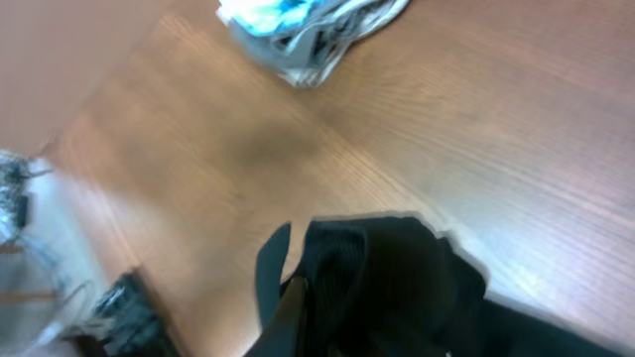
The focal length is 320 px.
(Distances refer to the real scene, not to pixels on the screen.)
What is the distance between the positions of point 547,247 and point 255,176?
37.7cm

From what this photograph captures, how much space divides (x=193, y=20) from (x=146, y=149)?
282mm

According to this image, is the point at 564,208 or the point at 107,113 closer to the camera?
the point at 564,208

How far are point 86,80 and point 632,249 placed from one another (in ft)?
2.997

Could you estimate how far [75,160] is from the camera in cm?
65.9

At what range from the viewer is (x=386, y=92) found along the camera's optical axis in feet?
1.489

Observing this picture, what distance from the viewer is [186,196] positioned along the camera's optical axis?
527 mm

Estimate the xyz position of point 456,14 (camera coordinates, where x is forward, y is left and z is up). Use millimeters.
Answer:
(451, -201, 230)

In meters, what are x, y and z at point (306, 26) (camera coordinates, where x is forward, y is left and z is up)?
(0.444, 0.012, 0.209)

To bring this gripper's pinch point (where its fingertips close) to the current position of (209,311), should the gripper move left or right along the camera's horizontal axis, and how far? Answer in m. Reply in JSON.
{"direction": "left", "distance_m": 0.148}

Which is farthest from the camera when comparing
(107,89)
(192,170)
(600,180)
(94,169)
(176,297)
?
(107,89)

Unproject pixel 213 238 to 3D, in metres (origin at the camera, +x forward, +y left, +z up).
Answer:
(0.486, 0.152, -0.093)

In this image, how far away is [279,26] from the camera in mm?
443

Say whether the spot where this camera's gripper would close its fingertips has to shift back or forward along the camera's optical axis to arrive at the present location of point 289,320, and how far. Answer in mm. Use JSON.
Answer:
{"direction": "back", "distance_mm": 29}

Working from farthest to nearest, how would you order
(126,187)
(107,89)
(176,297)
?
(107,89)
(126,187)
(176,297)

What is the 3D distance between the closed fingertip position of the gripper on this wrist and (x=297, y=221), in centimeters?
35.3

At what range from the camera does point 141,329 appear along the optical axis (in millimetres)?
449

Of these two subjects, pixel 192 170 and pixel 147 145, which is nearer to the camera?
pixel 192 170

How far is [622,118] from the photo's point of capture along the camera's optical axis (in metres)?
0.347

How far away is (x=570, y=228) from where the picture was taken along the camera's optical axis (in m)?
0.335

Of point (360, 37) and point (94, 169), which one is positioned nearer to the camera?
point (360, 37)

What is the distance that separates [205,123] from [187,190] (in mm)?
121

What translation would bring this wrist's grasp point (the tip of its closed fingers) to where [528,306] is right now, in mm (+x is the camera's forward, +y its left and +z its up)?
(234, -220, -99)

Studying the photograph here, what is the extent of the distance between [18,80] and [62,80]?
0.215 ft

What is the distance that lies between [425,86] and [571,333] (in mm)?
316

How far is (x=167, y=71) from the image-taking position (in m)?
0.632

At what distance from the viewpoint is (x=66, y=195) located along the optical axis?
63.8cm
